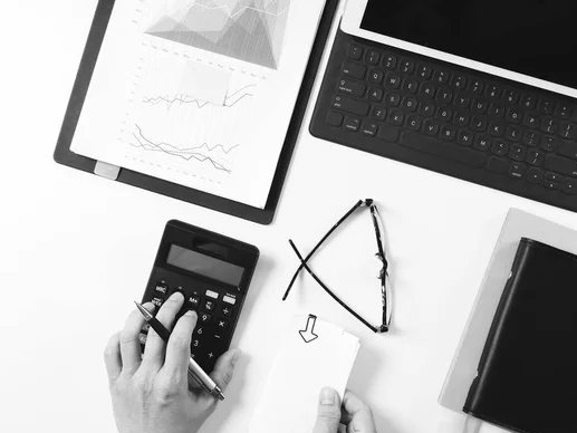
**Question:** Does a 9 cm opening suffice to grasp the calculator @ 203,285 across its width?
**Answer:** nope

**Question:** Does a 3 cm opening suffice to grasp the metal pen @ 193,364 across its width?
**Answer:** yep

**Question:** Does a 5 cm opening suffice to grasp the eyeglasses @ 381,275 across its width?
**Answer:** nope

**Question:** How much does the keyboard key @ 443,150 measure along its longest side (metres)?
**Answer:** It's 0.090 m long.

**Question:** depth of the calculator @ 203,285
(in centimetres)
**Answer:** Somewhere near 85.5 cm.

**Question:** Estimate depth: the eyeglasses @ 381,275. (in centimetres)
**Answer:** Approximately 85.6 cm.

